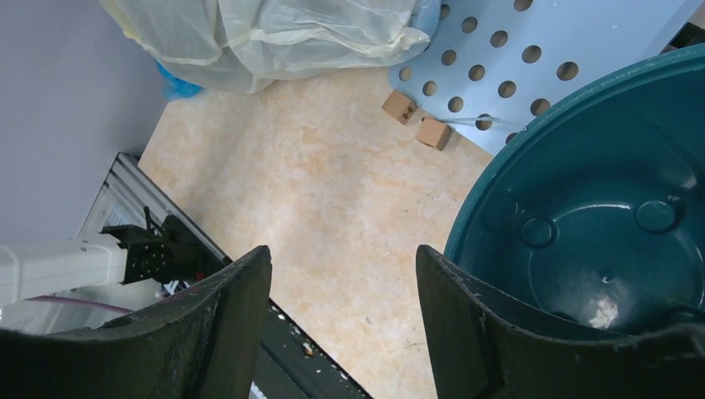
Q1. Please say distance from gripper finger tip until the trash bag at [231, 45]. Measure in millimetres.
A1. 378mm

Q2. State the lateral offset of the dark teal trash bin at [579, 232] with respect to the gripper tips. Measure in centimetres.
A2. 25.0cm right

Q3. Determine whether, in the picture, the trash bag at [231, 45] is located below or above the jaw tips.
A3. above

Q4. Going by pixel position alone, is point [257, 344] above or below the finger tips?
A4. below

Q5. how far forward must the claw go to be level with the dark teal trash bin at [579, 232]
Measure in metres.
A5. 0.144m

